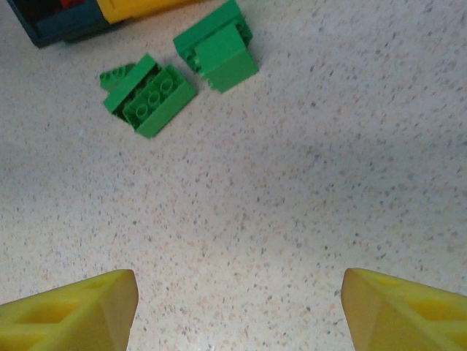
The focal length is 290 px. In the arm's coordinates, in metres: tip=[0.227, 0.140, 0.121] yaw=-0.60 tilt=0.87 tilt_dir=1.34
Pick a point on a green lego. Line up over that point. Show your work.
Green lego: at (111, 78)
Where the gripper would land: (302, 280)
Error right in the image ≈ -0.163 m
Error up in the image ≈ 0.185 m
Image right, in the arm's axes = (cos(yaw), sin(yaw)) = (cos(-0.60), sin(-0.60)) = (0.825, -0.565)
Image up, in the arm's axes = (-sin(yaw), cos(yaw)) = (0.565, 0.825)
Move = error right × image right + error up × image up = -0.163 × (0.825, -0.565) + 0.185 × (0.565, 0.825) = (-0.030, 0.245) m
Target = tip + move = (0.227, 0.140) + (-0.030, 0.245) = (0.197, 0.385) m
Length of the move = √((-0.030)² + 0.245²) = 0.247 m
Lined up already (within 0.02 m)? 0.247 ≥ 0.02, so no
